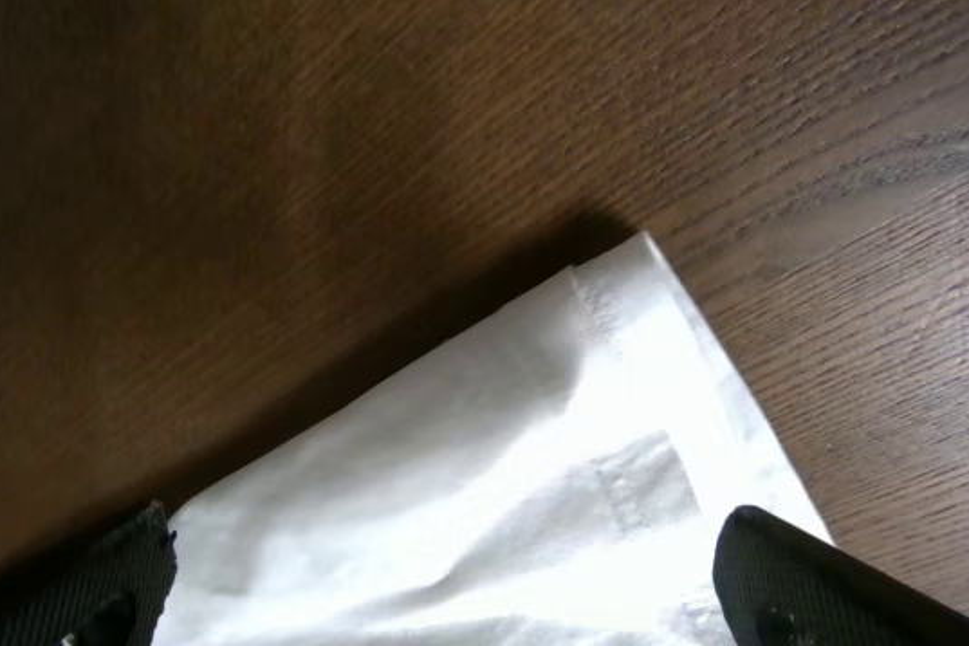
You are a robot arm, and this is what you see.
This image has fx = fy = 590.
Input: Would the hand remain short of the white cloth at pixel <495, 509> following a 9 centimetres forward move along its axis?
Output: Nope
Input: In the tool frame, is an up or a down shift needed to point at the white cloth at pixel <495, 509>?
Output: Down
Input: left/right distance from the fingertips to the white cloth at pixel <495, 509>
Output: Right: 1.3 centimetres
